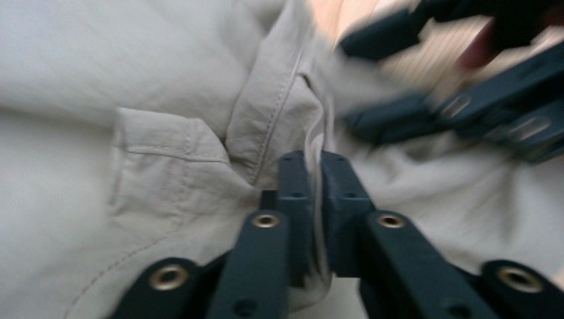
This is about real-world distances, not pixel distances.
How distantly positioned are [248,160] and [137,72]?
0.062 meters

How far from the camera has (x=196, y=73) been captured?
5.24 inches

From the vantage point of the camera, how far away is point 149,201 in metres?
0.107

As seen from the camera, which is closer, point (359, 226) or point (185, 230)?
point (359, 226)

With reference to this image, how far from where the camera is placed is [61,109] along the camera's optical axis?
0.385ft

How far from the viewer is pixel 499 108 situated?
0.316 feet

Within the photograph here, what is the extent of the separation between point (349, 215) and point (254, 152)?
0.180 feet

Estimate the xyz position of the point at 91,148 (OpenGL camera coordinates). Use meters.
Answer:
(-0.080, 0.005, -0.120)

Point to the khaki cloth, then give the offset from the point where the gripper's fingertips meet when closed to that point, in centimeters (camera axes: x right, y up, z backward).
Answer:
(166,132), offset (-5.4, 1.8, 0.2)

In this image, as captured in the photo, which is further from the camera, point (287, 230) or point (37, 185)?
point (37, 185)

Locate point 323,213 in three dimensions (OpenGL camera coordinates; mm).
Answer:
(12, -16, -84)

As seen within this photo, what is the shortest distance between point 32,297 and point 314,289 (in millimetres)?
87

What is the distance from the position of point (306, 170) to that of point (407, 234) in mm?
38

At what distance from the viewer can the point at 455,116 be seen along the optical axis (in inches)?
3.95

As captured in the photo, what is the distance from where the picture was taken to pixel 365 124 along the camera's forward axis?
0.345ft

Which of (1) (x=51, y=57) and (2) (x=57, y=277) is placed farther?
(1) (x=51, y=57)

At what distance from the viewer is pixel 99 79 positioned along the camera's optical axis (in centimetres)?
12.0

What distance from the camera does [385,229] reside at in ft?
0.218
